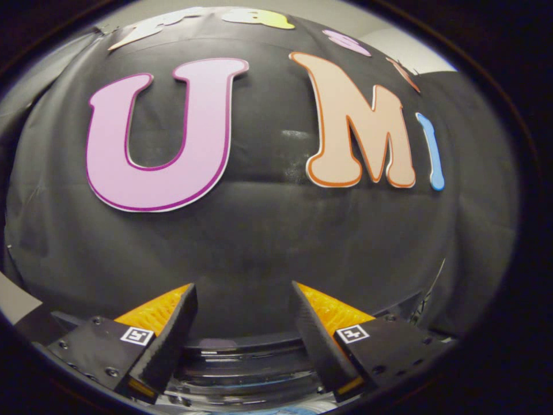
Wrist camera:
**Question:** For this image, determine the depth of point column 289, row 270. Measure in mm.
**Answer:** Approx. 280 millimetres

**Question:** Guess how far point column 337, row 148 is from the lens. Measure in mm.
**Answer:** Approx. 262 millimetres

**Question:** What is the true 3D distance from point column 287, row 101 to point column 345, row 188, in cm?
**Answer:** Approx. 18.1 centimetres

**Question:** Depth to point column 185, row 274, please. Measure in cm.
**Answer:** Approx. 24.3 centimetres

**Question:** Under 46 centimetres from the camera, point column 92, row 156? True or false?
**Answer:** True

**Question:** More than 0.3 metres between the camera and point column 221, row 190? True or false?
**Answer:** False

